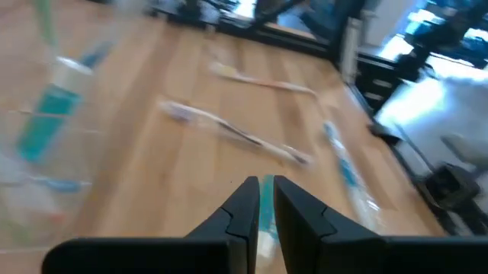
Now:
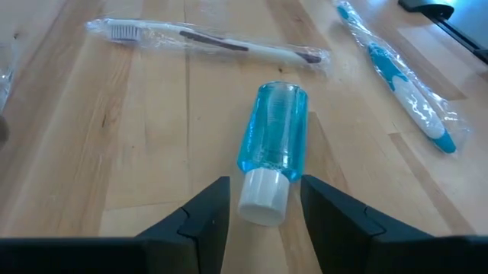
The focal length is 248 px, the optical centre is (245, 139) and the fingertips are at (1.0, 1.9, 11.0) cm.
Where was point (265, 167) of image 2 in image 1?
[265, 231]
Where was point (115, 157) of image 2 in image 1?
[169, 202]
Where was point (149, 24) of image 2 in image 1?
[199, 112]
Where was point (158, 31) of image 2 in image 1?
[204, 118]
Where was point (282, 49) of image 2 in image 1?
[283, 149]
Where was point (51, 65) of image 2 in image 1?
[129, 123]
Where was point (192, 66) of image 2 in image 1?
[222, 145]
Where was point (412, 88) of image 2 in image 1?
[360, 197]
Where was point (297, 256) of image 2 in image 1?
out of view
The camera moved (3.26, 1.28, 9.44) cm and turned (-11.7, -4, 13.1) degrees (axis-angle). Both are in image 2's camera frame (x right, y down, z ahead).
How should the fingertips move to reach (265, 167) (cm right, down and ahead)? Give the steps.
Match in image 1: (265, 231)
Lens distortion: small
Corrected for the turn = (265, 231) rotated by (11.7, 4, -13.1) degrees = (295, 169)
Disparity in x = 295 - 265 = 30 px
Pixels from centre = 295 - 245 = 50 px
Depth = (focal length × move right - pixels from centre × move ahead) / disparity = (248 × 3.26 - 50 × 9.44) / 30 = (808.48 - 472) / 30 = 336.48 / 30 = 11.2 cm
Right of the camera = (x - centre x) × depth / focal length = (265 - 245) × 11.2 / 248 = 0.9 cm
Down from the camera = (y - centre y) × depth / focal length = (167 - 139) × 11.2 / 248 = 1.3 cm
Offset = (right, down, depth) - fingertips = (0.9, 1.3, 11.2) - (1.0, 1.9, 11.0) = (-0.1, -0.6, 0.2) cm
Would the fingertips close on that exact spot? yes
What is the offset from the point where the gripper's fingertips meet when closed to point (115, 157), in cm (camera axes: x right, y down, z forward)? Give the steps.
Match in image 1: (169, 202)
Lens distortion: small
Corrected for the turn = (169, 202) rotated by (11.7, 4, -13.1) degrees = (200, 163)
Disparity in x = 200 - 115 = 85 px
Pixels from centre = 200 - 245 = -45 px
Depth = (focal length × move right - pixels from centre × move ahead) / disparity = (248 × 3.26 - (-45) × 9.44) / 85 = (808.48 - (-424.8)) / 85 = 1233.28 / 85 = 14.5 cm
Right of the camera = (x - centre x) × depth / focal length = (115 - 245) × 14.5 / 248 = -7.6 cm
Down from the camera = (y - centre y) × depth / focal length = (157 - 139) × 14.5 / 248 = 1.1 cm
Offset = (right, down, depth) - fingertips = (-7.6, 1.1, 14.5) - (1.0, 1.9, 11.0) = (-8.6, -0.8, 3.5) cm
Would the fingertips close on that exact spot? no
